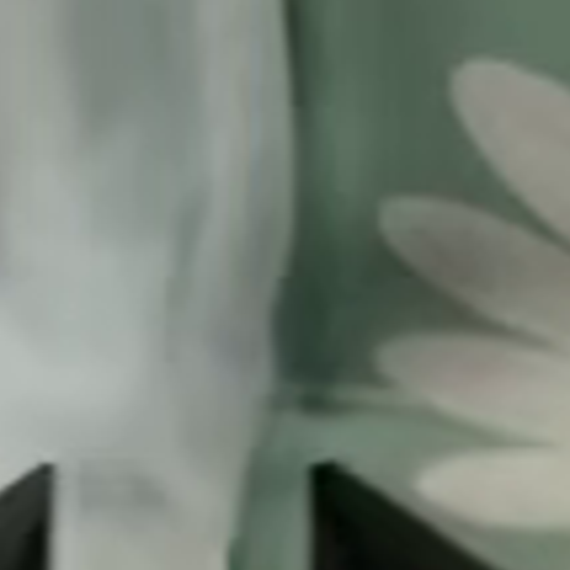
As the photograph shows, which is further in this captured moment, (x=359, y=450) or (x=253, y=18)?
(x=359, y=450)

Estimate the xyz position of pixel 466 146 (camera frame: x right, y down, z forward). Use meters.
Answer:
(0.021, -0.017, 0.147)

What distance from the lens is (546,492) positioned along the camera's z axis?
178mm

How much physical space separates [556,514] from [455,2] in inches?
3.14

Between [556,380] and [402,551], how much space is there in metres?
0.03

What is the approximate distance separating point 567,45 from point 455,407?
0.06m

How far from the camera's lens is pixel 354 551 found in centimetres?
16.8

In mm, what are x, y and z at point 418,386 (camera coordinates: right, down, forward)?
(19, 14, 178)

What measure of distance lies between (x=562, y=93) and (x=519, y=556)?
3.11 inches

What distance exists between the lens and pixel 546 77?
0.14m

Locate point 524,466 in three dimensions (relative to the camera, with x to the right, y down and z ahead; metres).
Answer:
(0.034, 0.026, 0.177)

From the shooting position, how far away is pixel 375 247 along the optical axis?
0.538 feet

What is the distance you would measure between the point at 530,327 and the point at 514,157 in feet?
0.09

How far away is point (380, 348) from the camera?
0.17m

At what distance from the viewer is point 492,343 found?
0.17 meters

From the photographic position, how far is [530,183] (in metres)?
0.15

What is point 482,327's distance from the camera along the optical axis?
164mm

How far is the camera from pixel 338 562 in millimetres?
177
